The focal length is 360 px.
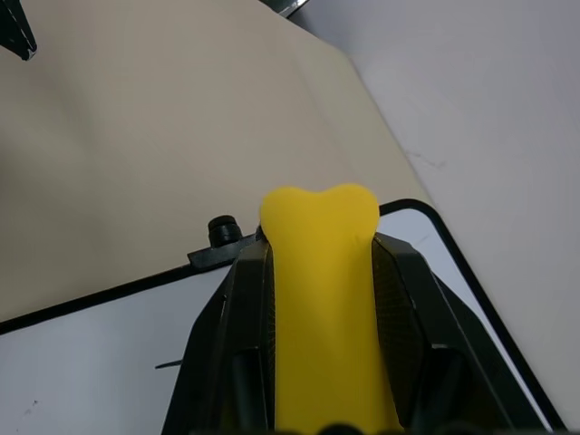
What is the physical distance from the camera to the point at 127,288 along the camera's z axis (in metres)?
0.127

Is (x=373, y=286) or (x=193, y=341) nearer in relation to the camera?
(x=193, y=341)

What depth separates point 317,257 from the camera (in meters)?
0.095

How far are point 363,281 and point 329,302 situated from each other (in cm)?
1.1

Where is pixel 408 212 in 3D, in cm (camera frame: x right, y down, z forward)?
(4.5, -0.2, 13.2)

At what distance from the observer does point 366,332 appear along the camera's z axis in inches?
3.40

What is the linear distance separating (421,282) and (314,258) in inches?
1.19

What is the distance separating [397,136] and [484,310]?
573 millimetres

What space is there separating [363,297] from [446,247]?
0.051 metres

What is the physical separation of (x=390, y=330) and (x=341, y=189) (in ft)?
0.146

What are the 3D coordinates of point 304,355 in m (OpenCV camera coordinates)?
(0.004, 0.032, 0.083)

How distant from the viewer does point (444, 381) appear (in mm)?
63

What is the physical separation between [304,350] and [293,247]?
0.026 m

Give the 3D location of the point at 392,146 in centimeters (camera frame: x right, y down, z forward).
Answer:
(18.9, -12.4, 62.9)

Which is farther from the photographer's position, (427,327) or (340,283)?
(340,283)

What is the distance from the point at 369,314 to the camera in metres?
0.089

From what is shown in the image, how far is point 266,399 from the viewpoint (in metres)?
0.065

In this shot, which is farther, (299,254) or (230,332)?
(299,254)

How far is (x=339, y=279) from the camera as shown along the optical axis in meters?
0.092

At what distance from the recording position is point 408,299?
6.8 cm

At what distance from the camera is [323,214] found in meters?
0.102
